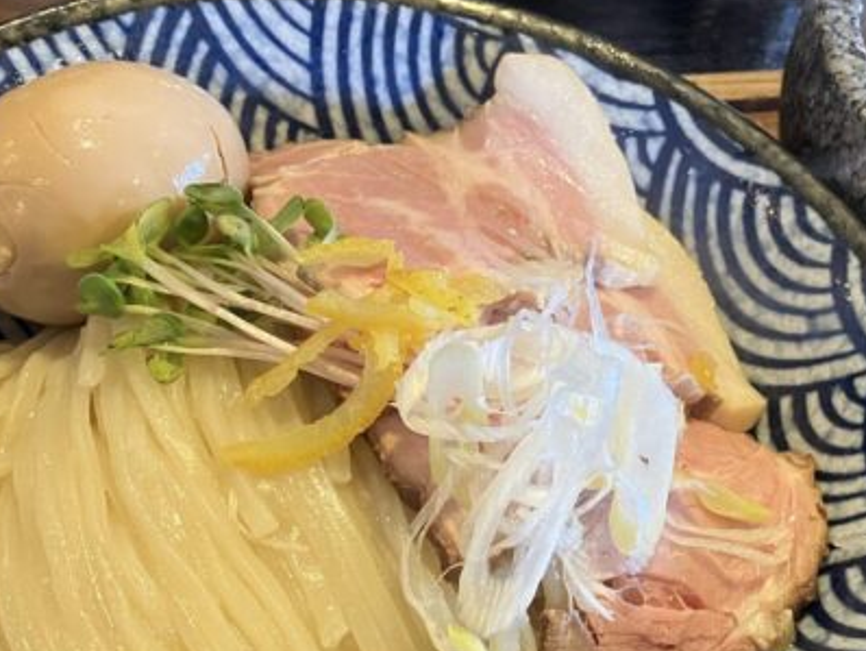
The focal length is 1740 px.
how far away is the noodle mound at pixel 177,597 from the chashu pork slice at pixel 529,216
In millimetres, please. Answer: 101 mm.
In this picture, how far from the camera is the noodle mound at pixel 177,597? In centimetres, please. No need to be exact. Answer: 29 cm.
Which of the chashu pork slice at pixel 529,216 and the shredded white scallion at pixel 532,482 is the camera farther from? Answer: The chashu pork slice.
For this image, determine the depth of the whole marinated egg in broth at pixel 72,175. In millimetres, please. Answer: 299 mm.
